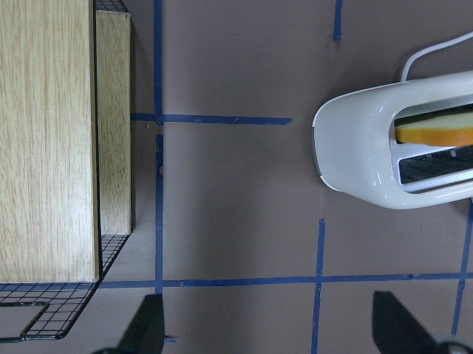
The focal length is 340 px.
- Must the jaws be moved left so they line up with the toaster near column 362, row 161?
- No.
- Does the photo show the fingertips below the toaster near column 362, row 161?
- Yes.
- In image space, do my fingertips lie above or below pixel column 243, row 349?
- Above.
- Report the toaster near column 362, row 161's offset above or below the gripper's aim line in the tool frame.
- Up: 5.4 cm.
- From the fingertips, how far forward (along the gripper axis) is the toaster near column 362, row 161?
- Roughly 19.8 cm.
